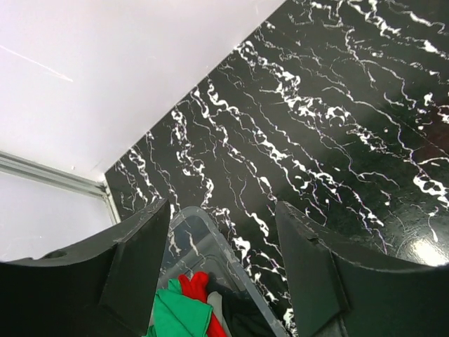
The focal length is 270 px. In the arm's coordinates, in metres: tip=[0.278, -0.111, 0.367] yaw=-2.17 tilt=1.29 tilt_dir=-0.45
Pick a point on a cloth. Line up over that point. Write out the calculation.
Cloth: at (193, 288)
Where the gripper would land: (323, 257)
Error right in the picture ≈ -0.215 m
Error up in the picture ≈ -0.049 m
Picture right, in the arm's axes = (cos(yaw), sin(yaw)) = (cos(-2.17), sin(-2.17)) = (-0.564, -0.826)
Picture up, in the arm's axes = (-sin(yaw), cos(yaw)) = (0.826, -0.564)
Move = error right × picture right + error up × picture up = -0.215 × (-0.564, -0.826) + (-0.049) × (0.826, -0.564) = (0.081, 0.205) m
New position = tip + move = (0.278, -0.111) + (0.081, 0.205) = (0.359, 0.094) m
Distance to move = √(0.081² + 0.205²) = 0.220 m
Lined up before the move (within 0.02 m)? 0.220 ≥ 0.02, so no
